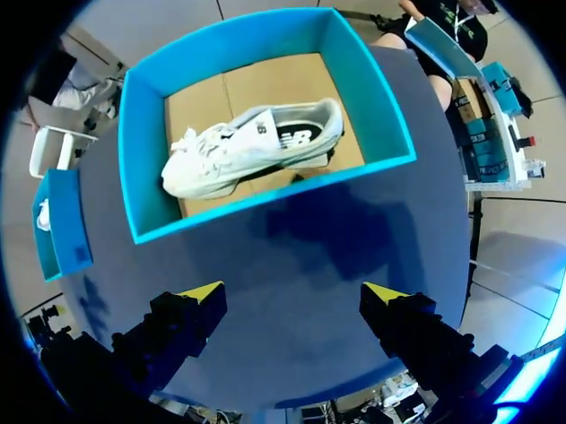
Operator: What's nearer the camera in this picture, the point at (335, 361) or the point at (141, 174)? Tell me briefly.
Robot: The point at (141, 174).
Operator: Between the point at (366, 369) and the point at (141, 174), what's the distance in cm? Tell me briefly.
Robot: Looks like 67.8 cm.
Operator: What distance is the point at (263, 370) from the camera at in cm? Tell me briefly.
Robot: 34.7 cm from the camera.
